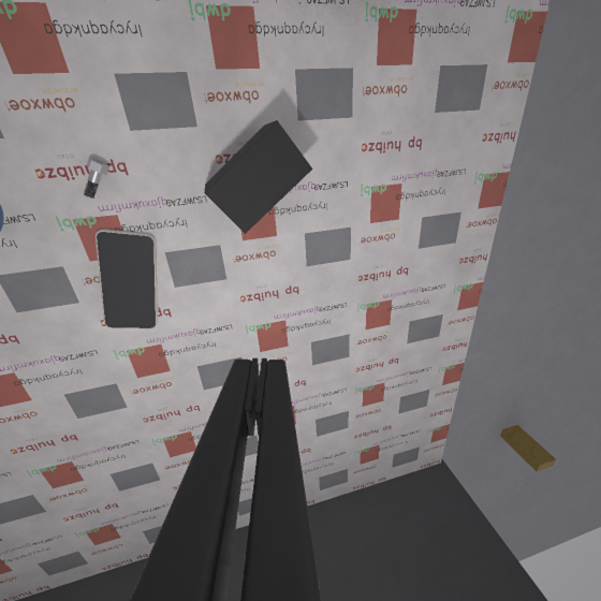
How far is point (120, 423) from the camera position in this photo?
1.751 feet

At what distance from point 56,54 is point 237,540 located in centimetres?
94.0

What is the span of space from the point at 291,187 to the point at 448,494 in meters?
0.88

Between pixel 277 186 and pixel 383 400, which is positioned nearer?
pixel 277 186

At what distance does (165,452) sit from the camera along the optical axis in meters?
0.59

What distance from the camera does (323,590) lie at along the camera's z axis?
64.4cm

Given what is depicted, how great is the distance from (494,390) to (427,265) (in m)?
1.78

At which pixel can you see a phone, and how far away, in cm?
(128, 278), 42.3 cm

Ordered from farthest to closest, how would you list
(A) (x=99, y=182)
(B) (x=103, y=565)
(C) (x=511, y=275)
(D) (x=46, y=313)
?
1. (C) (x=511, y=275)
2. (B) (x=103, y=565)
3. (D) (x=46, y=313)
4. (A) (x=99, y=182)

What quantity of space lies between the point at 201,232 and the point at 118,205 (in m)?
0.10

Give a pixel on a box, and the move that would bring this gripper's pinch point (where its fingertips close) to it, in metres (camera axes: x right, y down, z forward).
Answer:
(258,176), offset (-0.034, -0.157, 0.239)

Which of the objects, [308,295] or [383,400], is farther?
[383,400]

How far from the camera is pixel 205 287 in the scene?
1.527ft

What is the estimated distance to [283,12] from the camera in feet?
1.14

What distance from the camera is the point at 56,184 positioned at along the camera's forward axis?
0.36 m

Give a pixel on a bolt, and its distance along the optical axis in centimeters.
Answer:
(94, 176), 35.7 centimeters

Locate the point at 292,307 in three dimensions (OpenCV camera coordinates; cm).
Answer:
(-1.4, 1.2, 52.1)

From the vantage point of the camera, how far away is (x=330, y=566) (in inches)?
26.80

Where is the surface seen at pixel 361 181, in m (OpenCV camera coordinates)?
(0.091, -0.178, 0.457)

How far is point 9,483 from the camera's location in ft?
1.73
